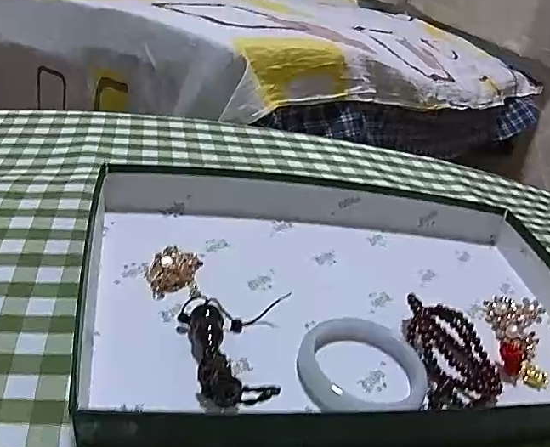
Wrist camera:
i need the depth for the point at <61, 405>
It's 20.2 cm away.
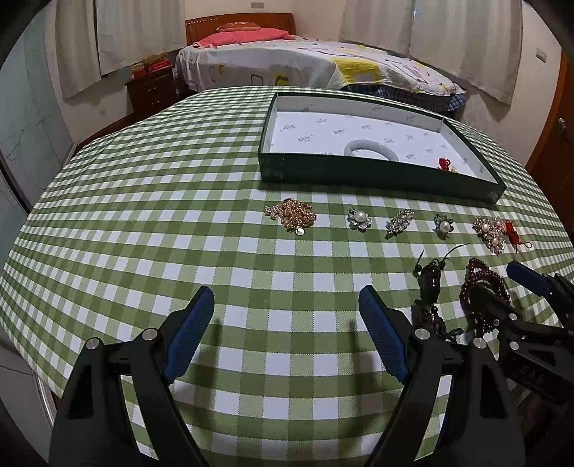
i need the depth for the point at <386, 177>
It's 20.1 cm away.
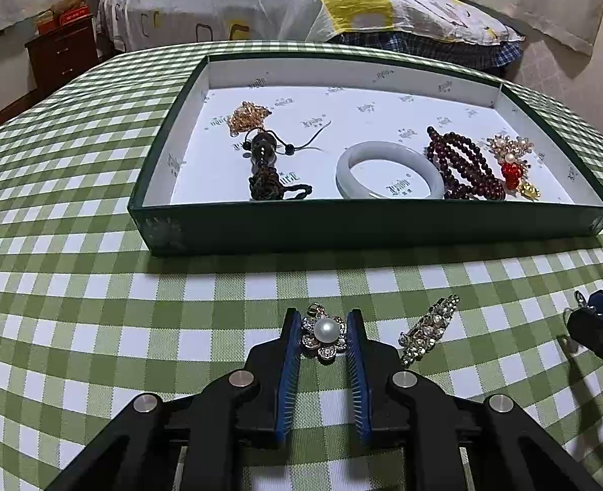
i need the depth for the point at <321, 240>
It's 15.0 cm away.
